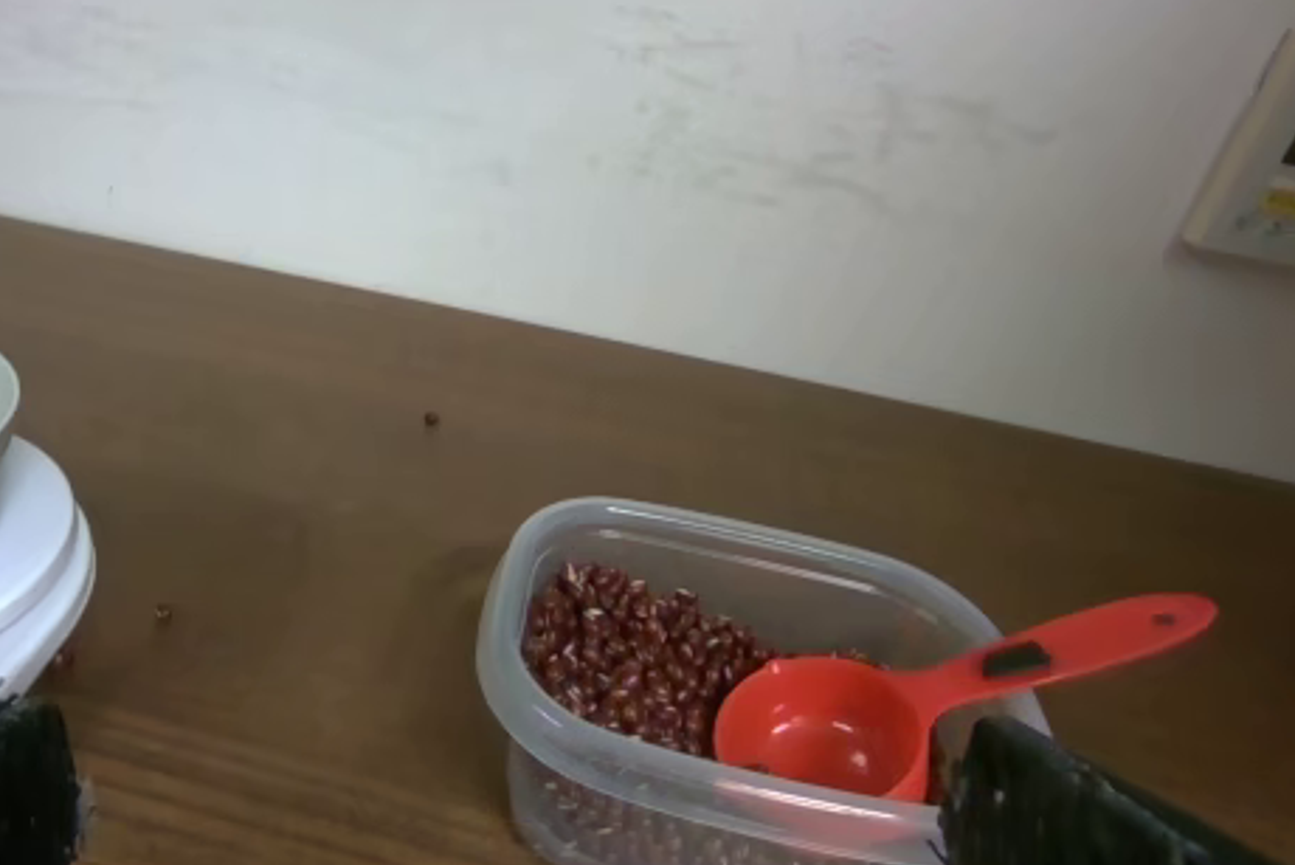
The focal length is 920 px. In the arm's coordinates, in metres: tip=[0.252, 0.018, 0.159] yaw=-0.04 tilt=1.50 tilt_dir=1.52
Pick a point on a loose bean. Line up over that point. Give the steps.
Loose bean: pixel (164, 612)
Where the gripper would land: below the image
Gap right in the image ≈ -0.109 m
Gap up in the image ≈ 0.190 m
Image right, in the arm's axes = (cos(yaw), sin(yaw)) = (cos(-0.04), sin(-0.04)) = (0.999, -0.040)
Image up, in the arm's axes = (-sin(yaw), cos(yaw)) = (0.040, 0.999)
Move = gap right · image right + gap up · image up = -0.109 · (0.999, -0.040) + 0.190 · (0.040, 0.999) = (-0.101, 0.194) m
Target = tip + move = (0.252, 0.018) + (-0.101, 0.194) = (0.151, 0.212) m
Distance to move = √((-0.101)² + 0.194²) = 0.219 m
Lined up before moving (within 0.02 m)? 0.219 ≥ 0.02, so no
